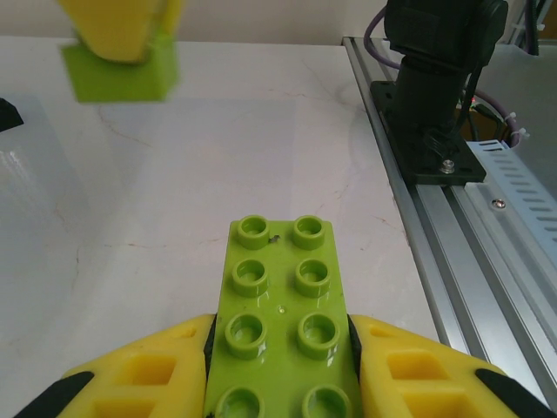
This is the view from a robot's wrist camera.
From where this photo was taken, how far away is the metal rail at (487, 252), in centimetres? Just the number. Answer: 23.9
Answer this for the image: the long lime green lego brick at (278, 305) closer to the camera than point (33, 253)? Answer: Yes
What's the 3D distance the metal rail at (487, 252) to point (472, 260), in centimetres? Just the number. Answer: 1.6
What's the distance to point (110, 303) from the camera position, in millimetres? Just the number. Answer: 202
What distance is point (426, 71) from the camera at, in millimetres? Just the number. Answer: 306
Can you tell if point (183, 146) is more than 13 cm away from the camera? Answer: Yes
